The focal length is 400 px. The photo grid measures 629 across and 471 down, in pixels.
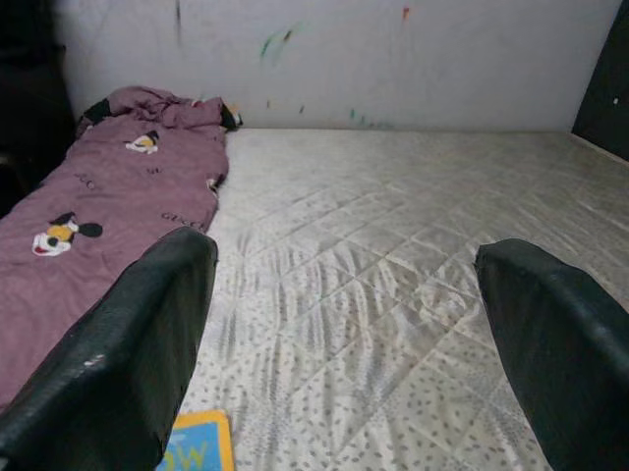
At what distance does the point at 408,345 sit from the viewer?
58.3 centimetres

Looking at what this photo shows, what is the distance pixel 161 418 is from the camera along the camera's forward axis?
73 millimetres

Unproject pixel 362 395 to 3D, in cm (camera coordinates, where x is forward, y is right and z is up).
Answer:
(50.8, 6.1, -21.0)

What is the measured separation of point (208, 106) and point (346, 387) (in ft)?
3.371

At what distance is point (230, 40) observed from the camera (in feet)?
4.161

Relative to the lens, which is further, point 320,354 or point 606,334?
point 320,354

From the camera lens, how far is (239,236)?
80.9 centimetres

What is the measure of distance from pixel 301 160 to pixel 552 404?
3.674ft

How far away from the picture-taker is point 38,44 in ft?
3.342

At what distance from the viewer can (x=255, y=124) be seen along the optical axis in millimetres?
1407

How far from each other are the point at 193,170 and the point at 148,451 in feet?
3.234

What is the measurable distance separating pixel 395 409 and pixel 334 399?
0.076 meters

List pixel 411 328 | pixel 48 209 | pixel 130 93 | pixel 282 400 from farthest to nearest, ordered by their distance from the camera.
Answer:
pixel 130 93 → pixel 48 209 → pixel 411 328 → pixel 282 400

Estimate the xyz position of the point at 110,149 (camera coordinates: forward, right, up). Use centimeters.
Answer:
(106.4, -54.2, 21.7)

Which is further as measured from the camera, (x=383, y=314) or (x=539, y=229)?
(x=539, y=229)

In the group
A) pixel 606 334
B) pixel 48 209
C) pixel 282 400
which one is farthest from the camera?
pixel 48 209

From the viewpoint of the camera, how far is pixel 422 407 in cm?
49.8

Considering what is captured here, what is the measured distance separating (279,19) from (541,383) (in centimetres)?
137.0

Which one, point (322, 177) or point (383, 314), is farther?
point (322, 177)

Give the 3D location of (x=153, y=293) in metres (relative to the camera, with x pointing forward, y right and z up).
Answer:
(0.068, -0.027, -0.011)

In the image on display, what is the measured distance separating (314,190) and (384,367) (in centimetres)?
54.3

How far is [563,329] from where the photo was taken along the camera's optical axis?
0.069m

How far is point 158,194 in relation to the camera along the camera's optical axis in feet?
2.953
